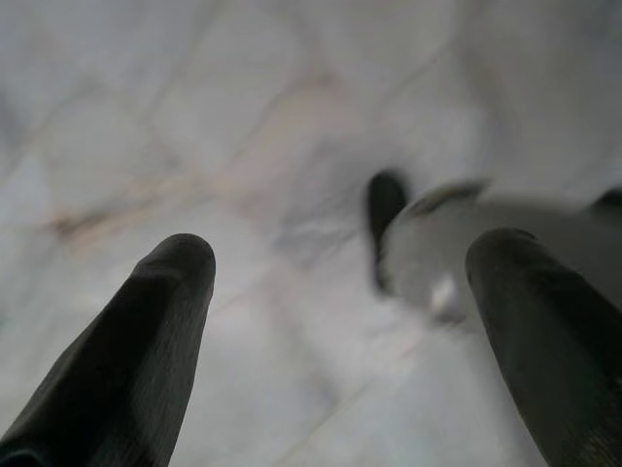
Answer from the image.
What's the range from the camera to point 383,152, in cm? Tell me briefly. The depth is 56.5cm.
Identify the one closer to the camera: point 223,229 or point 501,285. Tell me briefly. Point 501,285 is nearer.
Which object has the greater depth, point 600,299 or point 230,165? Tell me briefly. Point 230,165 is the farther one.
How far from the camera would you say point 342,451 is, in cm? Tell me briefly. The camera is 63.3cm from point 342,451.
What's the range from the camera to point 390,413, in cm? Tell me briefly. Point 390,413 sits about 61.8cm away.
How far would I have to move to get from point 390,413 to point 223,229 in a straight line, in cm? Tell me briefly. About 39.0cm.
